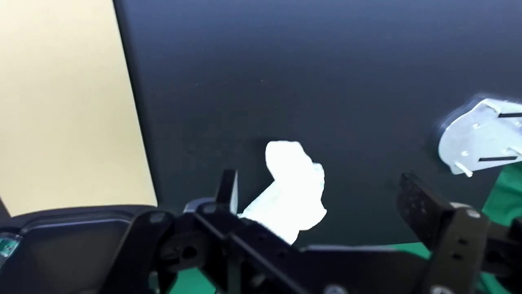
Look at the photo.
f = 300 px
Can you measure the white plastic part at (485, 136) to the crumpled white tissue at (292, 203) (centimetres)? 48.9 centimeters
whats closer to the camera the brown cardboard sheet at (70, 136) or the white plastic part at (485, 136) the brown cardboard sheet
